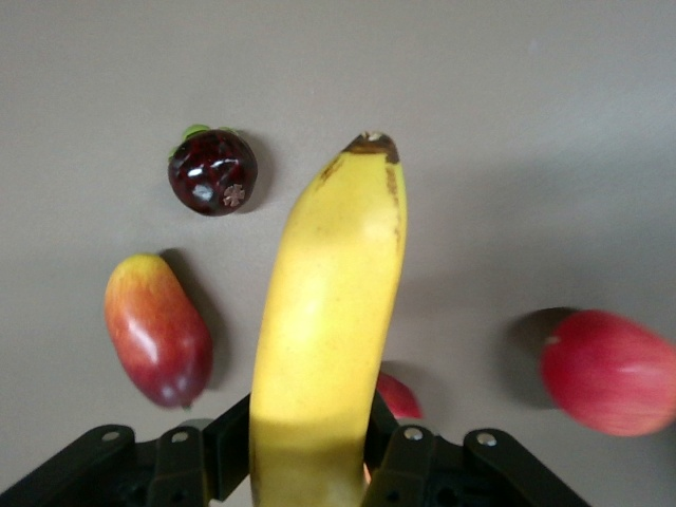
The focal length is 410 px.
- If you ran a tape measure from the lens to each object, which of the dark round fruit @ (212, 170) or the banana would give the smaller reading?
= the banana
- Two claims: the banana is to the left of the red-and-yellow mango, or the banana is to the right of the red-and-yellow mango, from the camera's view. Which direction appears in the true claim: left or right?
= right
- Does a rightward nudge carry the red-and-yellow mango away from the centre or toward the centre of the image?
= toward the centre
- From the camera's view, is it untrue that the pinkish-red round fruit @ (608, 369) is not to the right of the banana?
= yes
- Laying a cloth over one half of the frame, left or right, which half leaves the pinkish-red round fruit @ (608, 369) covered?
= right
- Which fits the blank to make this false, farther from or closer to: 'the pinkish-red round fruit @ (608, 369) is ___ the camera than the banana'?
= closer to
